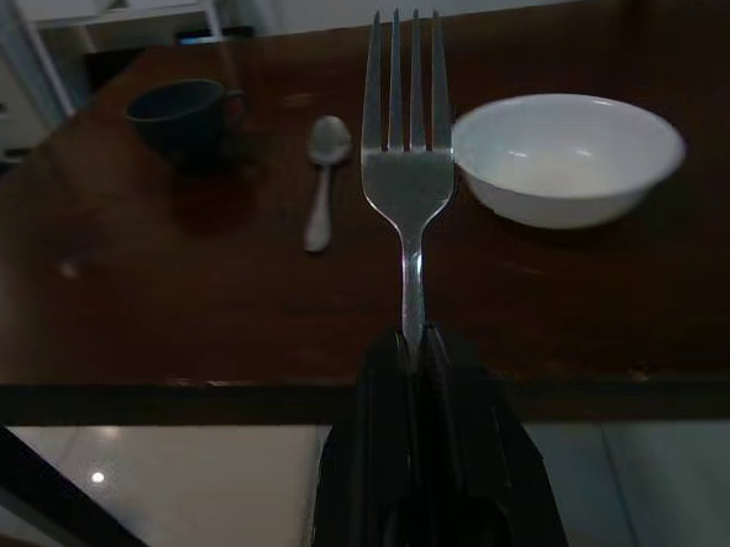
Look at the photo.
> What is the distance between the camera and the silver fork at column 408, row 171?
about 13.2 centimeters
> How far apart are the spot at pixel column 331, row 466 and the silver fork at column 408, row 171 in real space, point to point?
about 8.3 centimeters
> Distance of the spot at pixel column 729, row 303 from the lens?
about 28.2 centimeters
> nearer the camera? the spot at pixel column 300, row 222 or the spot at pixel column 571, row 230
the spot at pixel column 571, row 230
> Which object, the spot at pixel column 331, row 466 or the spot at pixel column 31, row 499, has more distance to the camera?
the spot at pixel column 31, row 499
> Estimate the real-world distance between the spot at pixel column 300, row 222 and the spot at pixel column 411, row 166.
about 26.2 centimeters
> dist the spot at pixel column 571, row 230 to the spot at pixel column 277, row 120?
about 32.7 centimeters
